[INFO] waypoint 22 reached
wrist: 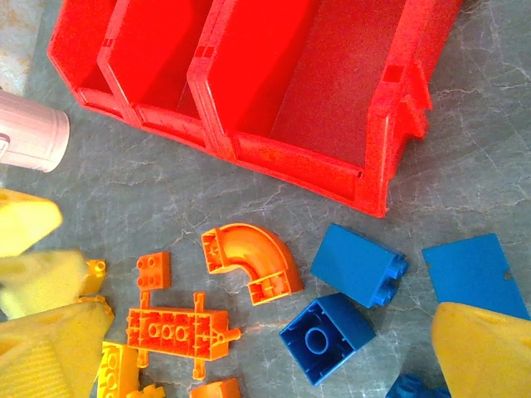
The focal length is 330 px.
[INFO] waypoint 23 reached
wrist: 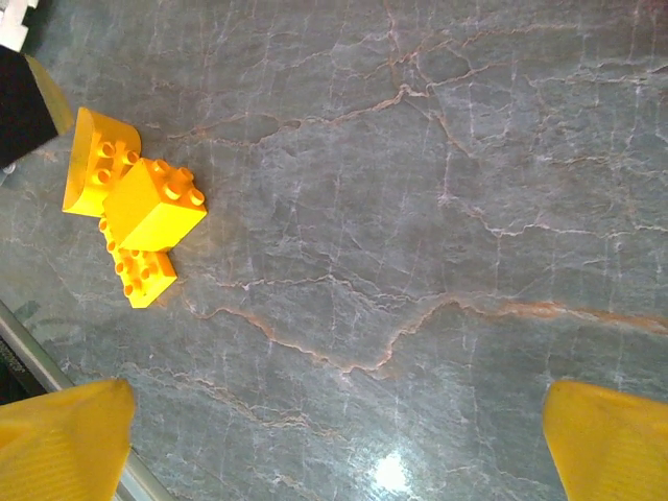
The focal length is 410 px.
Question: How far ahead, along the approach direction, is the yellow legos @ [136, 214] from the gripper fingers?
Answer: Something like 127 mm.

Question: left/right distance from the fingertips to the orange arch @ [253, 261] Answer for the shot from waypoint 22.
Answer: About 11 mm left.

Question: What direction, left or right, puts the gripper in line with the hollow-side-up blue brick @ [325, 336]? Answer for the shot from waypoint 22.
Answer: That's right.

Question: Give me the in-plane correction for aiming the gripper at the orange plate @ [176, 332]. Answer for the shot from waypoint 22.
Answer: Move 72 mm left and 131 mm down.

